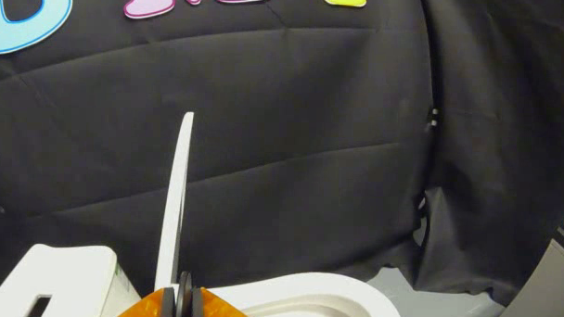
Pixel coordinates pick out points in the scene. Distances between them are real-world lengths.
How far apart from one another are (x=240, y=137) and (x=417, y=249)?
0.99 meters

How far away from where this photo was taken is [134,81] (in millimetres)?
611

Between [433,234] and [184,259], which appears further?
[433,234]

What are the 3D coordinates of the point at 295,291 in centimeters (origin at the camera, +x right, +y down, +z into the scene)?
(4.3, 29.5, 55.0)

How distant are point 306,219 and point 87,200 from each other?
62.0 centimetres

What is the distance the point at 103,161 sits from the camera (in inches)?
24.40

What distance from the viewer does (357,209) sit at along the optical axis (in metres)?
0.98

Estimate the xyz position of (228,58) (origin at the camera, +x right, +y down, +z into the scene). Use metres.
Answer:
(-0.114, -0.275, 0.689)

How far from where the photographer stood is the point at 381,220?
105.7 cm

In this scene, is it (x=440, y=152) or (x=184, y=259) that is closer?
(x=184, y=259)

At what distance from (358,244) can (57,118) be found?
1.04 metres

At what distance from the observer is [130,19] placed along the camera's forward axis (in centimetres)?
56.8

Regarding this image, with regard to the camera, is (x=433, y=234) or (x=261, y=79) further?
(x=433, y=234)

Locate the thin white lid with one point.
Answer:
(176, 197)

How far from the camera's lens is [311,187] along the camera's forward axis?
2.872ft

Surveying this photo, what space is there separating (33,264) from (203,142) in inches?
19.35

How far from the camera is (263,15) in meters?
0.69

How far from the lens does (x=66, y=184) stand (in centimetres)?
58.8
